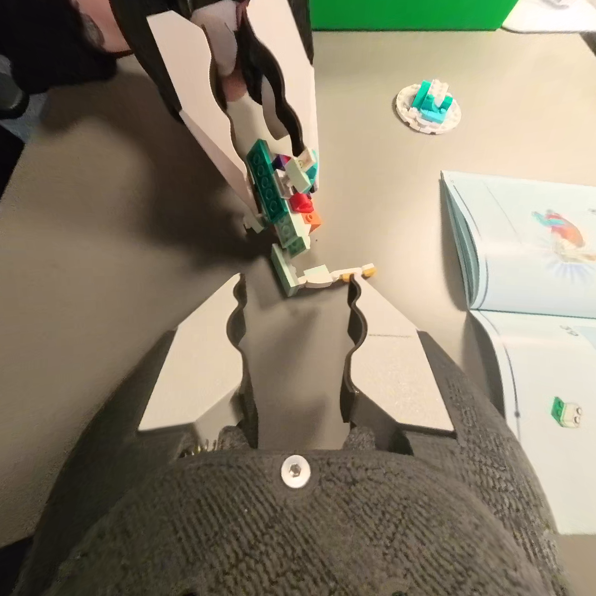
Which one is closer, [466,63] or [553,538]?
[553,538]

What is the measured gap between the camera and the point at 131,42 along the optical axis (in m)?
0.12

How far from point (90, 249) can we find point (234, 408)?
166mm

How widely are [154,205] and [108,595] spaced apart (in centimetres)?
19.8

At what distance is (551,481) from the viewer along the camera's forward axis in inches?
5.37

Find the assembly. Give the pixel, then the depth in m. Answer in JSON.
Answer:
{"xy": [268, 190], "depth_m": 0.152}

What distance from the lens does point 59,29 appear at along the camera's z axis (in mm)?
196

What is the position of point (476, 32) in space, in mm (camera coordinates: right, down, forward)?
(215, -320, 302)

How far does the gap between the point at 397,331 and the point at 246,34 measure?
0.17 metres

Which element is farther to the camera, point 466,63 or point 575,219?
point 466,63

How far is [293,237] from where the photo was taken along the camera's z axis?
0.15 metres

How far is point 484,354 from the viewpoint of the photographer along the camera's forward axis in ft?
0.54

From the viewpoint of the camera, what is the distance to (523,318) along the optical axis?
16.9cm

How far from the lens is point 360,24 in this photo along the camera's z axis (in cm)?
27.6

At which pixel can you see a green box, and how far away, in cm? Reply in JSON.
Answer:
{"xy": [403, 12], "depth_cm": 27.3}

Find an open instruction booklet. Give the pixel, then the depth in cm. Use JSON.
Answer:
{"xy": [532, 290], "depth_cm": 17.0}

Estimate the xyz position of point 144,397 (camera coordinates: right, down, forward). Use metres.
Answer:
(-0.042, 0.028, 0.069)

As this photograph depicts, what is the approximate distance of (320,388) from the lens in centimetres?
14.8

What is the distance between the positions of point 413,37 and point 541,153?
0.20 m

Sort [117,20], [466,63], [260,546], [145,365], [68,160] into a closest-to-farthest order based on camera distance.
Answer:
[260,546] < [145,365] < [117,20] < [68,160] < [466,63]
